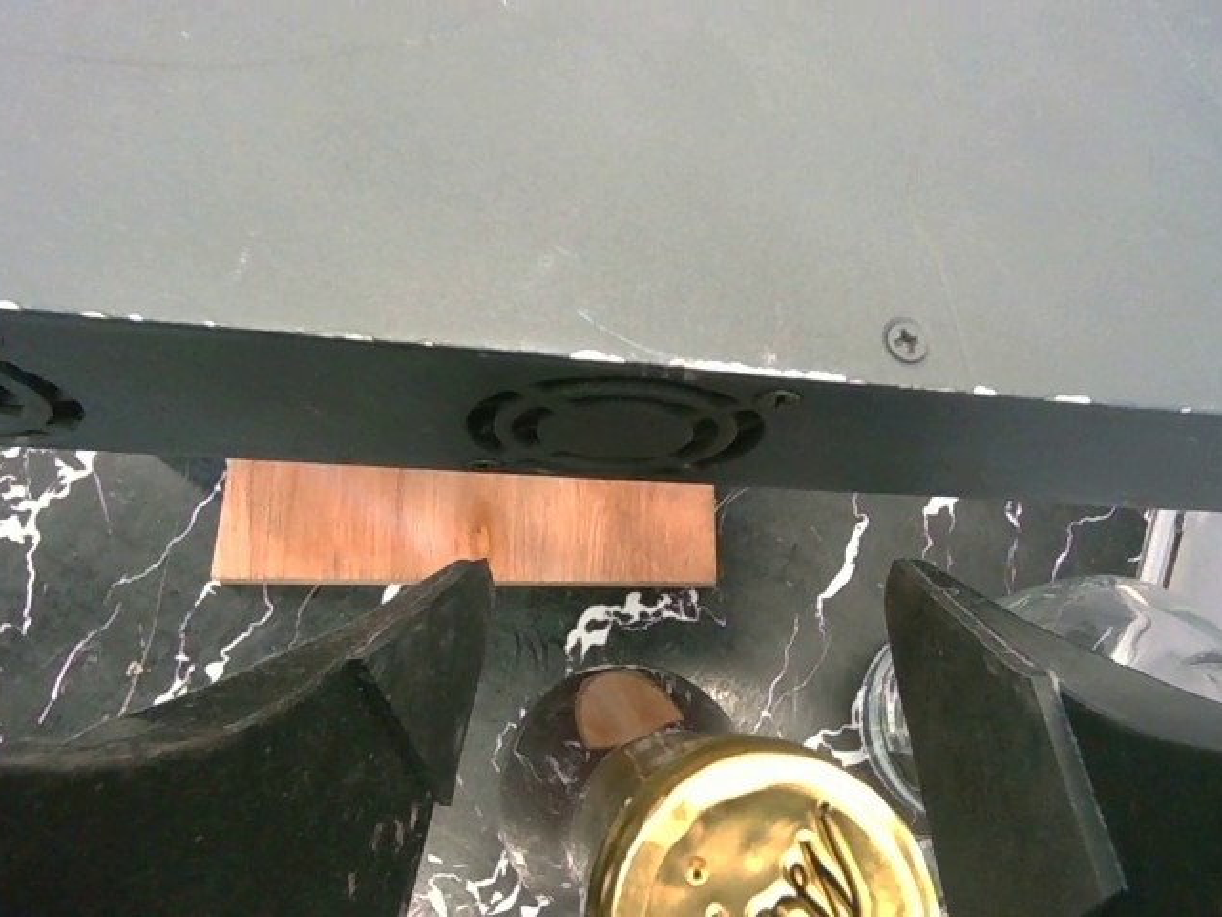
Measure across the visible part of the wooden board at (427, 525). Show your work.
True size ≈ 22.0 cm
Edge pixels: (221, 520), (714, 533)
Size in pixels = √((714 - 221)² + (533 - 520)²) = 493 px
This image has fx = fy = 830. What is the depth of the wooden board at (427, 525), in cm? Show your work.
Depth = focal length · true size / size in pixels = 830 · 22.0 / 493 = 37.0 cm
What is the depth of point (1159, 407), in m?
0.103
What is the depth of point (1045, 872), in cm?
8.2
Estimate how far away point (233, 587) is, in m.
0.367
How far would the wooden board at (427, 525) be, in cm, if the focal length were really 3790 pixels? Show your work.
Depth = focal length · true size / size in pixels = 3790 · 22.0 / 493 = 169.1 cm
